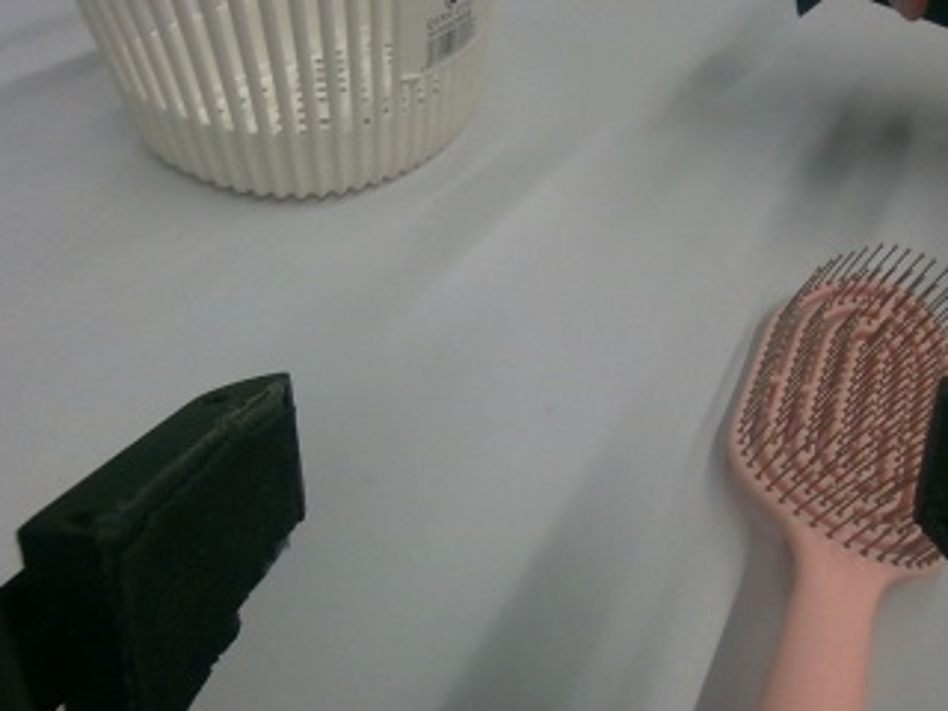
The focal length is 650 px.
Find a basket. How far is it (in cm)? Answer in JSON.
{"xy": [291, 90], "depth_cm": 20.7}
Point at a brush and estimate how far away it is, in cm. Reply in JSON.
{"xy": [851, 431], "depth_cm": 20.4}
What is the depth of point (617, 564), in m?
0.180
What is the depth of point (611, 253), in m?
0.259
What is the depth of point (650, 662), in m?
0.165
